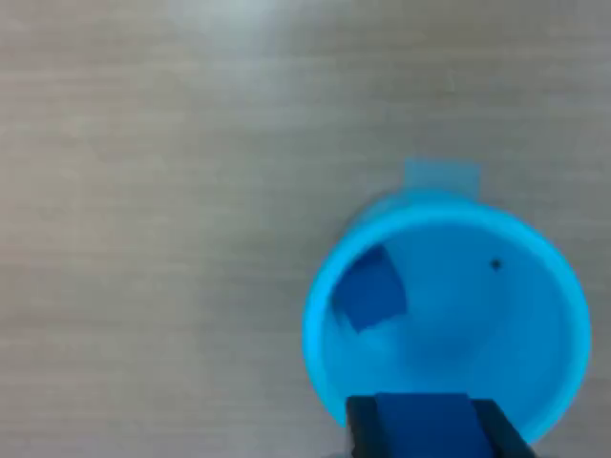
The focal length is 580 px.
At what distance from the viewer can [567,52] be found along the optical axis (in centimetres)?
24.8

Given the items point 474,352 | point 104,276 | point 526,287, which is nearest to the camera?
point 526,287

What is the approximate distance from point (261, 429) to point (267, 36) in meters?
0.197

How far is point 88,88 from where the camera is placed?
0.270 metres

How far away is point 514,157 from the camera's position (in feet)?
0.856

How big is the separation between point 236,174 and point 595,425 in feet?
0.705

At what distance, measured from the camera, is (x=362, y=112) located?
26.2cm

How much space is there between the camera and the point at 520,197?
0.870ft

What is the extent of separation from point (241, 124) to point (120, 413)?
168 mm

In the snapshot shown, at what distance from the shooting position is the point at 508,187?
0.868 feet

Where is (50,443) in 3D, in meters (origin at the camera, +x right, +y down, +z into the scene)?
(-0.139, 0.116, 0.322)

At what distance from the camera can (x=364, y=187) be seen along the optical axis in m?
0.270

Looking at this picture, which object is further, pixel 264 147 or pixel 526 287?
pixel 264 147

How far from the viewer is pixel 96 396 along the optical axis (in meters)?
0.312

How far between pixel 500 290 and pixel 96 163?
0.645ft

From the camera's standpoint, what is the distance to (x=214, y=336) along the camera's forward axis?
0.974ft

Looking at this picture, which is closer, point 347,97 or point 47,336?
point 347,97

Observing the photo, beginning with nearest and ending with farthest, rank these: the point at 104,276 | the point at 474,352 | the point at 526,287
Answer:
1. the point at 526,287
2. the point at 474,352
3. the point at 104,276

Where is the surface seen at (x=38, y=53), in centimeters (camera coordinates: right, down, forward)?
(-12.1, -8.0, 26.8)

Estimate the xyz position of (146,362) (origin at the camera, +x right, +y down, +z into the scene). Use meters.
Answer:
(-0.082, 0.068, 0.304)

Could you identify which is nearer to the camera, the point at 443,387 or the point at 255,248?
the point at 443,387

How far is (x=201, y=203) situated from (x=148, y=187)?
0.027m

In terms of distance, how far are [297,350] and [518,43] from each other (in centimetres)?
17.5
